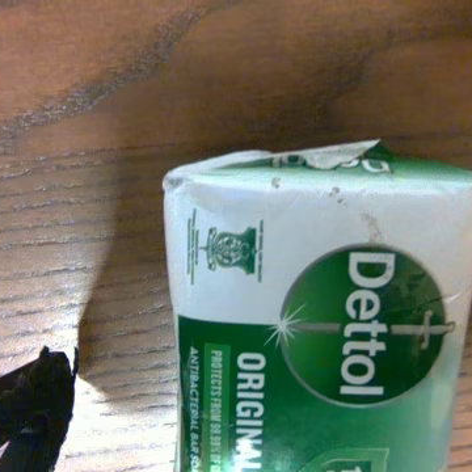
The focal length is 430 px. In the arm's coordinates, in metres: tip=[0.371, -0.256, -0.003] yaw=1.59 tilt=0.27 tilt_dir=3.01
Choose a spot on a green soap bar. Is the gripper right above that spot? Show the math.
Green soap bar: pixel (332, 342)
Spot straight below the gripper: (279, 390)
Gap right in the image ≈ 0.007 m
Gap up in the image ≈ 0.021 m
Image right, in the arm's axes = (cos(yaw), sin(yaw)) = (cos(1.59), sin(1.59)) = (-0.019, 1.000)
Image up, in the arm's axes = (-sin(yaw), cos(yaw)) = (-1.000, -0.019)
Move = gap right * image right + gap up * image up = 0.007 * (-0.019, 1.000) + 0.021 * (-1.000, -0.019) = (-0.021, 0.007) m
New position = tip + move = (0.371, -0.256) + (-0.021, 0.007) = (0.350, -0.249) m
Distance to move = sqrt((-0.021)^2 + 0.007^2) = 0.022 m
Lined up (within 0.02 m)? 0.022 >= 0.02, so no
